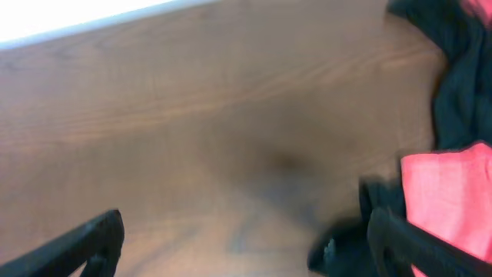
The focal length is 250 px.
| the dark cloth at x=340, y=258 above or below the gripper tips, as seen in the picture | below |
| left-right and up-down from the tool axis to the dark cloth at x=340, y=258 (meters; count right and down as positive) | 0.11, 0.17 |
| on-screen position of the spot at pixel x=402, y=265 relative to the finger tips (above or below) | below |
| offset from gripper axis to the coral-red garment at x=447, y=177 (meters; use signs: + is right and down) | 0.25, 0.10 |
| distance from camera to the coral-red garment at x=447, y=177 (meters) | 0.30 |
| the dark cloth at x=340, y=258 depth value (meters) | 0.28 |
